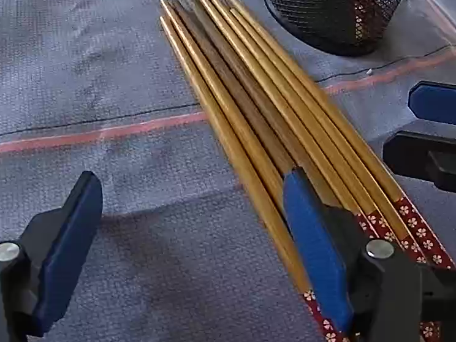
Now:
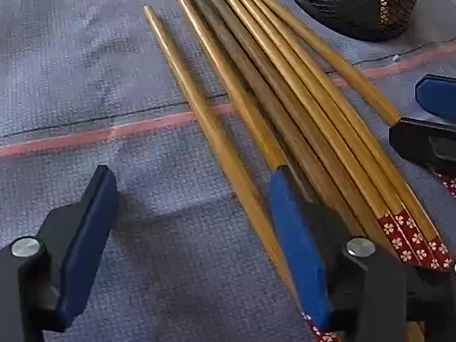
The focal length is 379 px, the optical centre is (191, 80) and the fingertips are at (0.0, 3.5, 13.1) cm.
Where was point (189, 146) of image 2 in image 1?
[173, 148]
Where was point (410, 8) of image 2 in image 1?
[384, 25]
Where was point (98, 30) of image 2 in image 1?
[89, 41]
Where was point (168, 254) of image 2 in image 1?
[151, 247]
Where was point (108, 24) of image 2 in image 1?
[98, 35]
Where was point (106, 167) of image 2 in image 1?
[91, 172]
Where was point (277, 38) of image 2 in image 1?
[258, 52]
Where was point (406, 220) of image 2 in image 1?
[378, 219]
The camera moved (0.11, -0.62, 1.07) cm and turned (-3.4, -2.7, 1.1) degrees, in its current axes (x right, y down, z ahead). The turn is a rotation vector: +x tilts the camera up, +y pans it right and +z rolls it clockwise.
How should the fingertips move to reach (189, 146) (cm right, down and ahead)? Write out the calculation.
Same point in image 1: (173, 148)
Lens distortion: small
With the camera's turn undone = (173, 148) rotated by (3.4, 2.7, -1.1) degrees = (192, 125)
Parallax in y = 125 − 146 = -21 px
Pixels from centre = 125 − 80 = 45 px
Depth = (focal length × move down − pixels from centre × move ahead) / parallax = (379 × (-0.62) − 45 × 1.07) / (-21) = (-234.98 − 48.15) / (-21) = -283.13 / (-21) = 13.5 cm
Right of the camera = (x − centre x) × depth / focal length = (189 − 191) × 13.5 / 379 = -0.1 cm
Down from the camera = (y − centre y) × depth / focal length = (146 − 80) × 13.5 / 379 = 2.4 cm
Offset = (right, down, depth) − fingertips = (-0.1, 2.4, 13.5) − (0.0, 3.5, 13.1) = (-0.1, -1.1, 0.4) cm
Between the fingers? maybe
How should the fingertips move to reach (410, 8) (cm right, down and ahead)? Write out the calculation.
Same point in image 1: (384, 25)
Lens distortion: too large to triangulate
Estimated depth ≈ 17.8 cm
Right of the camera ≈ 11.9 cm
Down from the camera ≈ -3.9 cm
Offset = (right, down, depth) − fingertips = (11.9, -3.9, 17.8) − (0.0, 3.5, 13.1) = (11.9, -7.4, 4.7) cm
Between the fingers? no
